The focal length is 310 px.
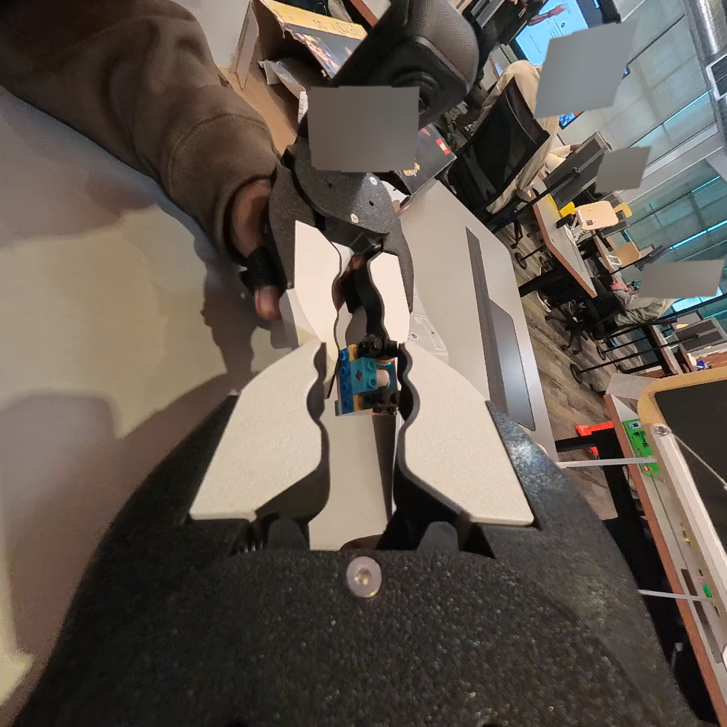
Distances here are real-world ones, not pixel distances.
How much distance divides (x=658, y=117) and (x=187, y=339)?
759.7 cm

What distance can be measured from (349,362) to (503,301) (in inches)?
23.78

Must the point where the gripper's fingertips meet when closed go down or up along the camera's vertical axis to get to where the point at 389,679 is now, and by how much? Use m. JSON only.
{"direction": "down", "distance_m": 0.050}

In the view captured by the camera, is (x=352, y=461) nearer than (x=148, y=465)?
No

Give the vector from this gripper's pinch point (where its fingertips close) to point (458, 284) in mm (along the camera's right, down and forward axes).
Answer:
(172, -133, 404)

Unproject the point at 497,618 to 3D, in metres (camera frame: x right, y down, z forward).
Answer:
(0.020, 0.038, 0.046)

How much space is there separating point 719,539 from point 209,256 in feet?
1.890

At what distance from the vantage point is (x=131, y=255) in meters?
0.224

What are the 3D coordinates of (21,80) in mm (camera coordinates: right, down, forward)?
(-229, -190, 205)

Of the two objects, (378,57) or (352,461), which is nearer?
(378,57)

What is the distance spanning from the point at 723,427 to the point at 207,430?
53.2cm

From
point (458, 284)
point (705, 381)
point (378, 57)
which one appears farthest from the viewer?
point (458, 284)

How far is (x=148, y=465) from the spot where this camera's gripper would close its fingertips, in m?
0.153

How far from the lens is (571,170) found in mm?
1727

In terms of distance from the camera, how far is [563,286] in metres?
3.392

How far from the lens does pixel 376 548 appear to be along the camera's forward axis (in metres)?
0.256

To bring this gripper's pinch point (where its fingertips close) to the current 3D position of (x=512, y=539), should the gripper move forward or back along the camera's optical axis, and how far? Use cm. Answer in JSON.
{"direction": "back", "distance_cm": 8.5}

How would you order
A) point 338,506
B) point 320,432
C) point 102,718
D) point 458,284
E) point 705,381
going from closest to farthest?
point 102,718
point 320,432
point 338,506
point 705,381
point 458,284

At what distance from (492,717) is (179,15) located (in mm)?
366

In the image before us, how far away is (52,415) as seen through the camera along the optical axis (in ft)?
0.549

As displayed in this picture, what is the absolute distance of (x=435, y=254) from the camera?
535 mm

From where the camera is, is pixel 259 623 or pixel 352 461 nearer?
pixel 259 623

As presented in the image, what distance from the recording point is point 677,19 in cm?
410.3

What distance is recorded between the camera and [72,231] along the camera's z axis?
0.677 feet

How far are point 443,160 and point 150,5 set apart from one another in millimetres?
436

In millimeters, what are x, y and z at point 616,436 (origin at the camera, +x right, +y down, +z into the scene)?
(1189, 345, 1435)

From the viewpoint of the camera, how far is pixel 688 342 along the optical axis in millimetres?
2943
